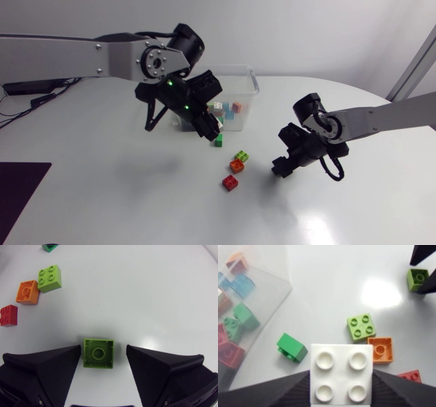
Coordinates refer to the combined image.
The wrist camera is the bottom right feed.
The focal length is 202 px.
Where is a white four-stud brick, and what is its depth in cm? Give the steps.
Pixel: (342, 369)
Edges: (340, 405), (341, 344)
Apparent size = √((341 - 340)² + (405 - 344)²) = 61 px
Actual size ≈ 3.2 cm
Depth = focal length · actual size / apparent size = 202 · 3.2 / 61 = 10.6 cm
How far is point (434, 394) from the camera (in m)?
0.059
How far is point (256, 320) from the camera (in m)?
0.254
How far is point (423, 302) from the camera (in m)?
0.296
